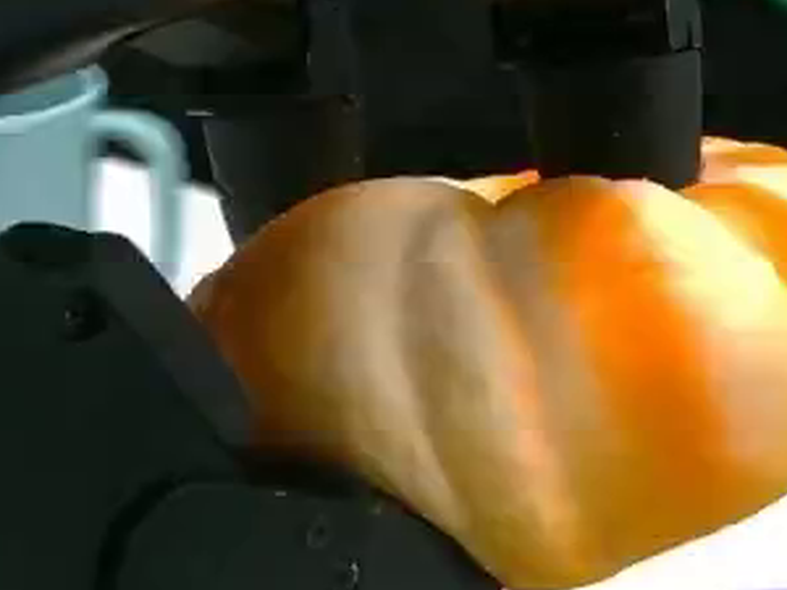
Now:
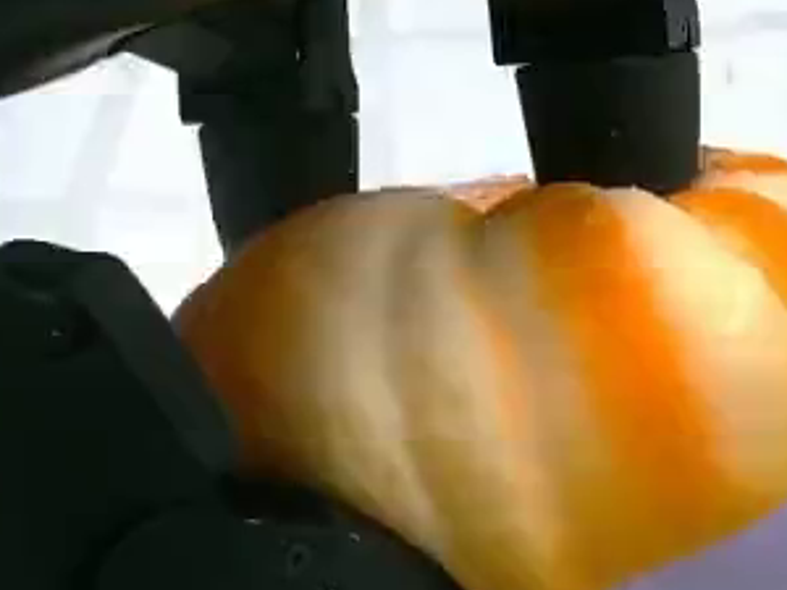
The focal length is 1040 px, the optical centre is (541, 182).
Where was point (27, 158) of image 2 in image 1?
hidden
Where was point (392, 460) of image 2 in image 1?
moved
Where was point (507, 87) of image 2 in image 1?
out of view
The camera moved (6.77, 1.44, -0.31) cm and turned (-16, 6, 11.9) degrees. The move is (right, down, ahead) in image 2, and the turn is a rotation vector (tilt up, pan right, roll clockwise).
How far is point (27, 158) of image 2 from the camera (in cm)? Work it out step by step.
Same point in image 1: hidden, so can't triangulate
Depth by eye ≈ 32.8 cm
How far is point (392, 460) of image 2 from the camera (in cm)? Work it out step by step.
Same point in image 1: it moved, so can't triangulate
Depth by eye ≈ 9.6 cm
